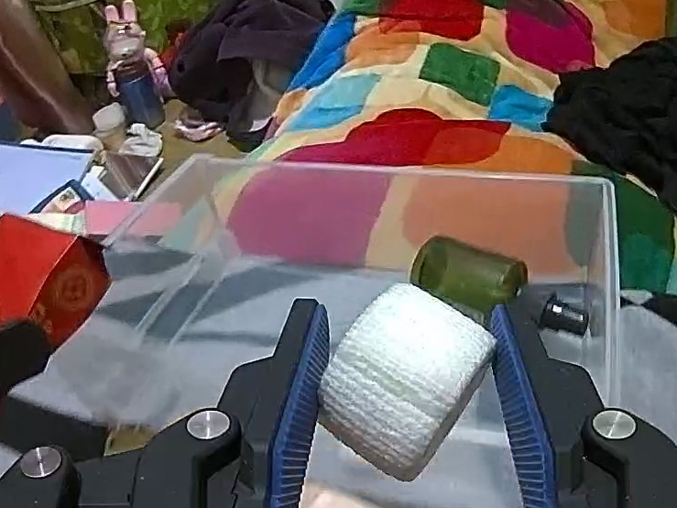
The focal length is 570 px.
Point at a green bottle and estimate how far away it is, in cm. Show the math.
Position in the image: (464, 272)
Edges: (422, 246), (512, 299)
Size in the image = sqrt((512 - 422)^2 + (299 - 246)^2) = 104 px
True size: about 5.6 cm
Depth = focal length * true size / size in the image = 570 * 5.6 / 104 = 30.7 cm
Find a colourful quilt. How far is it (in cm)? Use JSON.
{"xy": [600, 48], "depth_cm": 79.1}
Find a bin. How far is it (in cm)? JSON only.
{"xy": [379, 194], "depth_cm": 32.1}
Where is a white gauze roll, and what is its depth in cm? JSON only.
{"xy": [406, 379], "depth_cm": 10.2}
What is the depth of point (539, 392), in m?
0.084
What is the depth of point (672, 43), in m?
0.688
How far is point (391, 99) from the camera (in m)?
0.686
